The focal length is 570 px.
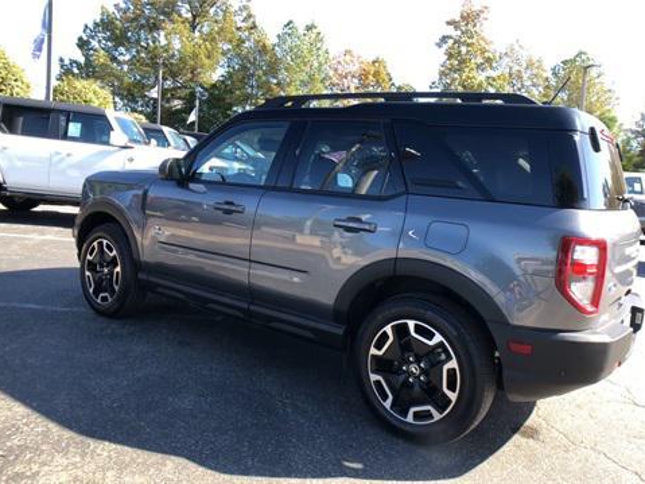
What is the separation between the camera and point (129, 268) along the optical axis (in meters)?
4.76

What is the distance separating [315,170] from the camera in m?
3.68

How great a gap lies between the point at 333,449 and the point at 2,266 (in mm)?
5072

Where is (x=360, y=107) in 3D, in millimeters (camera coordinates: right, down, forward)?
(241, -857, 3588)

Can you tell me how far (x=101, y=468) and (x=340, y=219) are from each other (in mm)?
1779

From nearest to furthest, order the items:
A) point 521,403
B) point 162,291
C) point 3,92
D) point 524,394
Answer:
point 524,394, point 521,403, point 162,291, point 3,92

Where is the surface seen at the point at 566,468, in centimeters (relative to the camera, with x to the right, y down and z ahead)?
(129, 120, 291)

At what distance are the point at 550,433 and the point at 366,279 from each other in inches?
56.7

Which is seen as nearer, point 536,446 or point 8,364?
point 536,446

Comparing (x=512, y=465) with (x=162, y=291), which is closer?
(x=512, y=465)

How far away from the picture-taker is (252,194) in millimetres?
3913

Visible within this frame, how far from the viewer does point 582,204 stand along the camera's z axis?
2.76 m

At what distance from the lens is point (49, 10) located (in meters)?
16.8

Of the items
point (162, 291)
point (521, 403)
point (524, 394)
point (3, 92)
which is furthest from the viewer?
point (3, 92)

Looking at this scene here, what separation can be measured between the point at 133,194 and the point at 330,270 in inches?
83.4

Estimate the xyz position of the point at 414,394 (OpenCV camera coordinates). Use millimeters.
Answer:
(516, 857, 3157)

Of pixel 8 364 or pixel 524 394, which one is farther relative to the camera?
pixel 8 364

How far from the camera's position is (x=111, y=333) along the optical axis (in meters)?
4.57

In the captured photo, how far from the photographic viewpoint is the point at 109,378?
3736mm

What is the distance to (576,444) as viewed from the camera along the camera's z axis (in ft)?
10.4

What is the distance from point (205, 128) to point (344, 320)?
151ft

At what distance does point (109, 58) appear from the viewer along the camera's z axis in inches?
1683

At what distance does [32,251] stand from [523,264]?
6.57 metres
